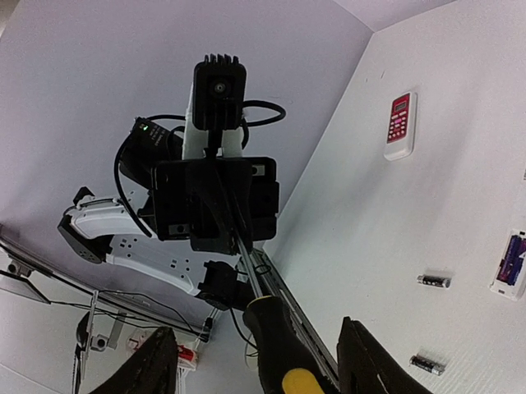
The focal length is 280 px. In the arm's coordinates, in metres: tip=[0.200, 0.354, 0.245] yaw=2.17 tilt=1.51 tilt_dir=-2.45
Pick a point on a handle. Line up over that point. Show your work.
Handle: at (275, 337)
Going straight down, the gripper lands at: (487, 369)
Gap right in the image ~ 0.016 m, after correcting for the viewing angle (in raw pixels, the point is left of the landing spot)
Gap up in the image ~ -0.006 m, after correcting for the viewing angle (in raw pixels, the point is above the landing spot)
Image right, in the arm's axes = (cos(yaw), sin(yaw)) = (cos(2.17), sin(2.17)) = (-0.564, 0.826)
Image up, in the arm's axes = (-sin(yaw), cos(yaw)) = (-0.826, -0.564)
Move = gap right * image right + gap up * image up = 0.016 * (-0.564, 0.826) + (-0.006) * (-0.826, -0.564) = (-0.004, 0.017) m
Goal = tip + move = (0.200, 0.354) + (-0.004, 0.017) = (0.196, 0.371) m
Distance to move = sqrt((-0.004)**2 + 0.017**2) = 0.017 m
Lined up before the move (within 0.02 m)? 0.017 < 0.02, so yes
